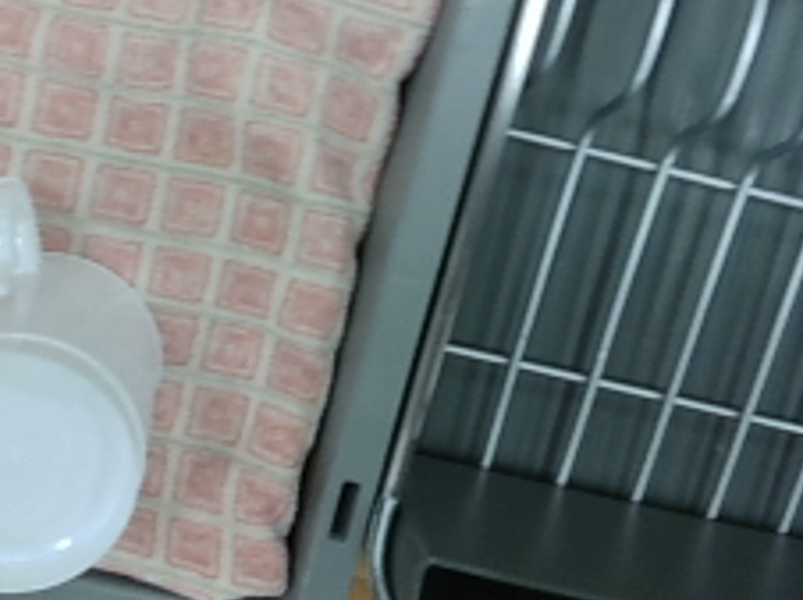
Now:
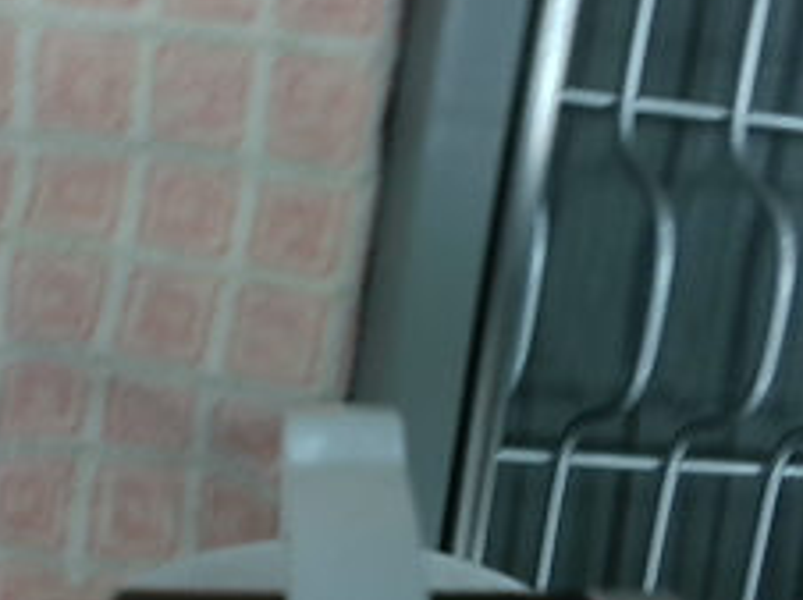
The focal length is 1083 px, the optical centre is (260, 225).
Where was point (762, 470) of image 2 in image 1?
[733, 187]
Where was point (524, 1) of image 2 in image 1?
out of view
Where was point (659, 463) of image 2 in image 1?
[653, 166]
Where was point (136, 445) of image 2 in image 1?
[288, 45]
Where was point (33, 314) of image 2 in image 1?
out of view
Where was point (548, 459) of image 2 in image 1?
[570, 148]
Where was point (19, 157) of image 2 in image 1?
out of view
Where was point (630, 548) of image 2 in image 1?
[622, 234]
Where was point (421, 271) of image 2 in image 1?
out of view
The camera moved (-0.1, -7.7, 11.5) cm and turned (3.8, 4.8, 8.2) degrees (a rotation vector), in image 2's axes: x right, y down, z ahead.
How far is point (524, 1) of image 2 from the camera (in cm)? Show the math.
Same point in image 1: out of view, so can't triangulate
Estimated depth ≈ 19.4 cm
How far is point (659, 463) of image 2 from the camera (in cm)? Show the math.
Same point in image 1: (653, 166)
Lens distortion: small
Corrected for the turn = (653, 166) rotated by (-3.8, -4.8, -8.2) degrees = (545, 191)
Disparity in y = 191 − 463 = -272 px
Pixels from centre = 191 − 225 = -34 px
Depth = (focal length × move down − pixels from centre × move ahead) / disparity = (1083 × (-7.7) − (-34) × 11.5) / (-272) = (-8339.1 − (-391)) / (-272) = -7948.1 / (-272) = 29.2 cm
